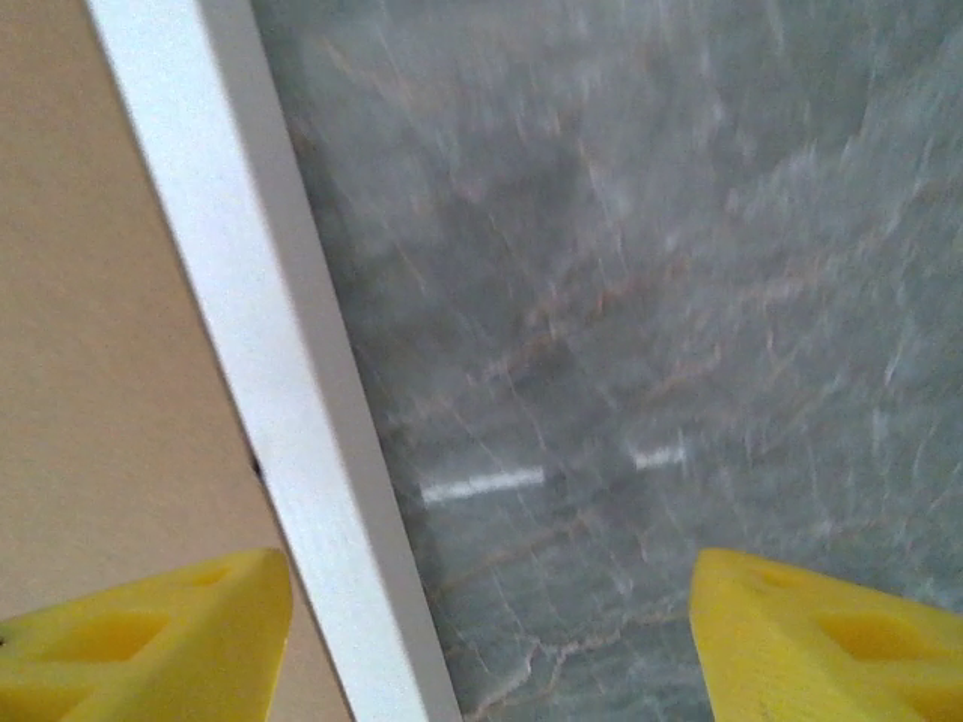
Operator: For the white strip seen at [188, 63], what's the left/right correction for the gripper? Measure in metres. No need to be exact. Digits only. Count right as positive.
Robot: -0.05
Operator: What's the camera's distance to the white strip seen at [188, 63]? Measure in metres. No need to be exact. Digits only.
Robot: 0.11
